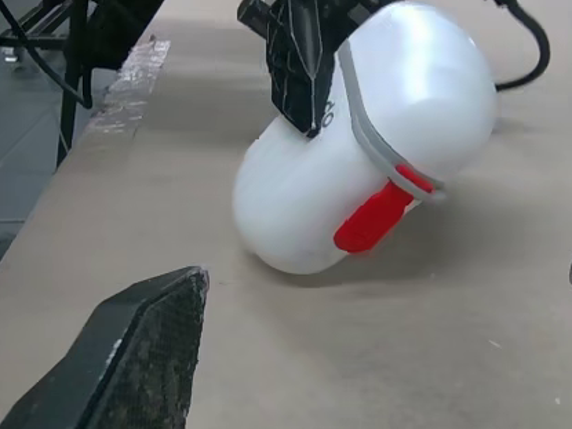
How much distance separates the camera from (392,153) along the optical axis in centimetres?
16.7

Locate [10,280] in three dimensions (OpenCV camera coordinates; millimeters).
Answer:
(-105, 26, 219)

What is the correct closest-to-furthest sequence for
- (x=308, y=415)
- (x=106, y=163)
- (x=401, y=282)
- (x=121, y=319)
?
(x=121, y=319)
(x=308, y=415)
(x=401, y=282)
(x=106, y=163)

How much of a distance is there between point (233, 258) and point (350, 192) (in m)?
0.068

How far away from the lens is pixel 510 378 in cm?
17.1

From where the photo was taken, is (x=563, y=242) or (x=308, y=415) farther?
(x=563, y=242)

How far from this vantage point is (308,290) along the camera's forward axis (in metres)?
0.209

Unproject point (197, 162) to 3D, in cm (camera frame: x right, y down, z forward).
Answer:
(-4.5, -2.7, 29.0)

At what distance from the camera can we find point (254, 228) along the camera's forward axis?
200 mm

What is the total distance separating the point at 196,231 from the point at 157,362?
0.166 metres

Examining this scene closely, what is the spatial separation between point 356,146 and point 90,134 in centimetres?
19.4

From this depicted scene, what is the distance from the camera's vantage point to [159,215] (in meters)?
0.252

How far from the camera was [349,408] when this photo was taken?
0.165 m

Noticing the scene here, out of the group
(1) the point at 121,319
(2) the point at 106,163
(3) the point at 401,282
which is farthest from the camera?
(2) the point at 106,163

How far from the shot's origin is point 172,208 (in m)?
0.256

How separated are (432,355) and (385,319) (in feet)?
0.073

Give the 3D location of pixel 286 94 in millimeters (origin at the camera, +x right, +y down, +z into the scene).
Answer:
(0, -43, 196)

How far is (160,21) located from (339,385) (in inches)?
14.85

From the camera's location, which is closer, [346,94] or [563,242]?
[346,94]

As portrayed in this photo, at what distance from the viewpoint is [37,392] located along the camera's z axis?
0.065 metres

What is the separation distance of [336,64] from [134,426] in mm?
150

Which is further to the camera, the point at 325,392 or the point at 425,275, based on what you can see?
the point at 425,275

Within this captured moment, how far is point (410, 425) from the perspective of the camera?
0.159 metres
